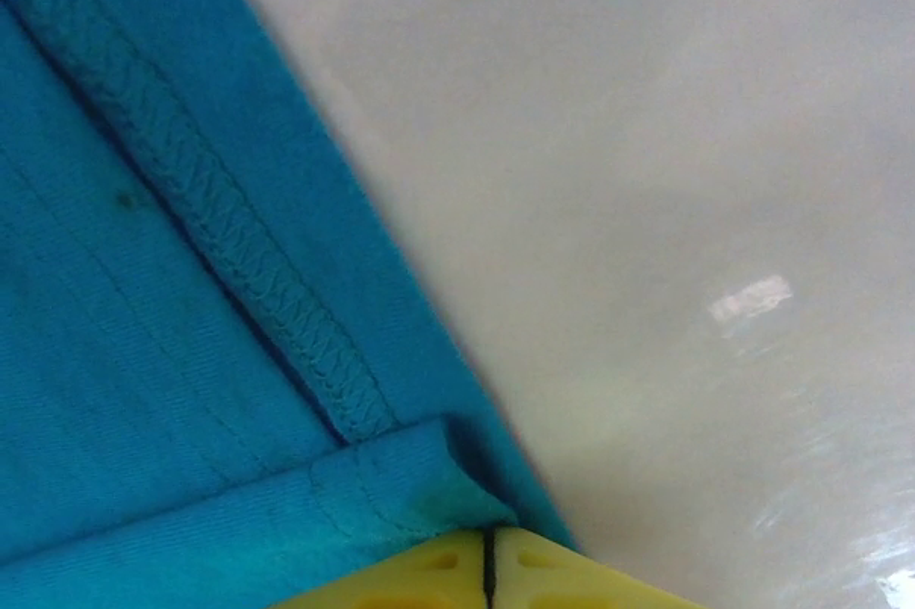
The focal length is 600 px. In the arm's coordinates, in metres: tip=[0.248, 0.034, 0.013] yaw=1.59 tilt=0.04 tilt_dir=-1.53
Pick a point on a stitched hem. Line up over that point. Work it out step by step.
Stitched hem: at (250, 264)
Spot straight below the gripper: (490, 552)
Error right in the picture ≈ -0.031 m
Error up in the picture ≈ 0.049 m
Picture right, in the arm's axes = (cos(yaw), sin(yaw)) = (cos(1.59), sin(1.59)) = (-0.019, 1.000)
Picture up, in the arm's axes = (-sin(yaw), cos(yaw)) = (-1.000, -0.019)
Move = error right × picture right + error up × picture up = -0.031 × (-0.019, 1.000) + 0.049 × (-1.000, -0.019) = (-0.048, -0.032) m
Target = tip + move = (0.248, 0.034) + (-0.048, -0.032) = (0.200, 0.002) m
Distance to move = √((-0.048)² + (-0.032)²) = 0.058 m
Already lined up (within 0.02 m)? 0.058 ≥ 0.02, so no
